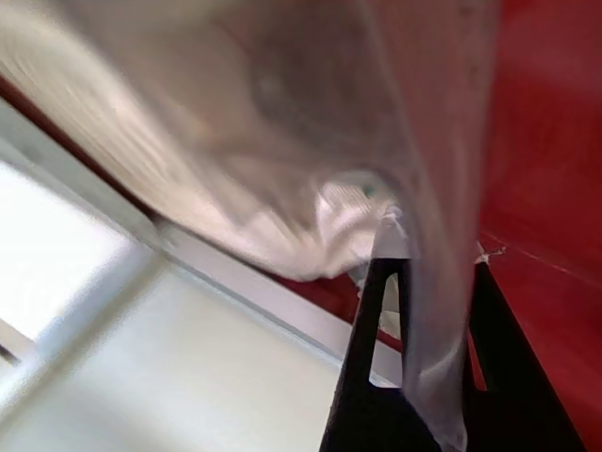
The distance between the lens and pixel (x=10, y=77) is 339 millimeters.
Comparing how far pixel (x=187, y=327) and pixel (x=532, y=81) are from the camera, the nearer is pixel (x=532, y=81).
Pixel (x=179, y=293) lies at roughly 475 millimeters from the camera.
